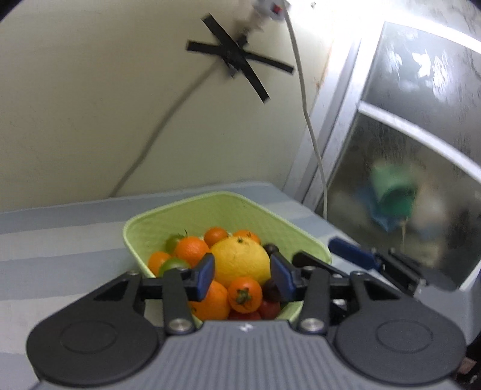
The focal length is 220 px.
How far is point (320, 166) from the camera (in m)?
0.365
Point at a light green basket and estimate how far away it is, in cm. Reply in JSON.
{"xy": [146, 233], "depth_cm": 21.4}
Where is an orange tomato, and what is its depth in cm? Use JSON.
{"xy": [244, 291], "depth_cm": 14.9}
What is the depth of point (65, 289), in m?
0.153
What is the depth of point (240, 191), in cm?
44.3
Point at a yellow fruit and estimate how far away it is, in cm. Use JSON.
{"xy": [239, 256], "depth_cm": 18.7}
